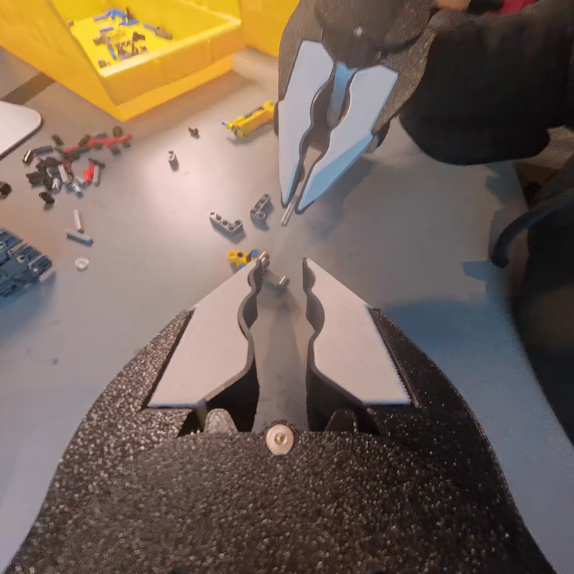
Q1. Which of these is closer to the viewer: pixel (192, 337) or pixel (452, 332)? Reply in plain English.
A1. Pixel (192, 337), I think.

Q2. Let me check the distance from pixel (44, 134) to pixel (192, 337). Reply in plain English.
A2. It's about 34.3 cm.

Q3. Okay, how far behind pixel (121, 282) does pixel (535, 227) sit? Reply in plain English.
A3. Depth difference is 3.7 cm.

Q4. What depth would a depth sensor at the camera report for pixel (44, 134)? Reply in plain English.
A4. Roughly 26.1 cm.

